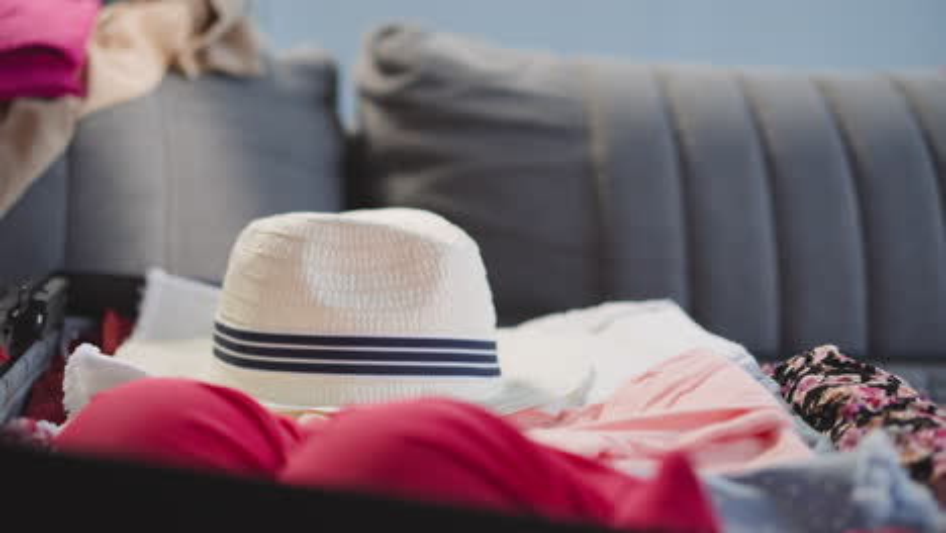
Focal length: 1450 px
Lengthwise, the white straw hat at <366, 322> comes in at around 0.27 m.
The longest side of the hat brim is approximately 0.30 m.
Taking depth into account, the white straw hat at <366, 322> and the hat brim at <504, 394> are 0.10 m apart.
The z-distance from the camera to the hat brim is 0.88 m.
